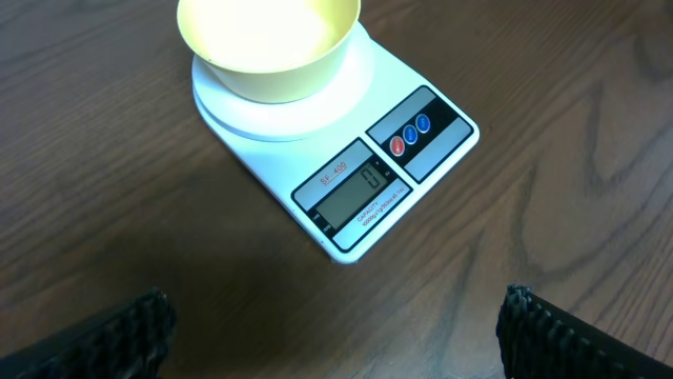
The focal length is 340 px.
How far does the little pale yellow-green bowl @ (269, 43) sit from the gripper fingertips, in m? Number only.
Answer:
0.217
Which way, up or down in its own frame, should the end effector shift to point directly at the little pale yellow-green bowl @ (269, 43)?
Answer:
up
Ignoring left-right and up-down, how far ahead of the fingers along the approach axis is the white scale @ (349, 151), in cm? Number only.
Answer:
16.2
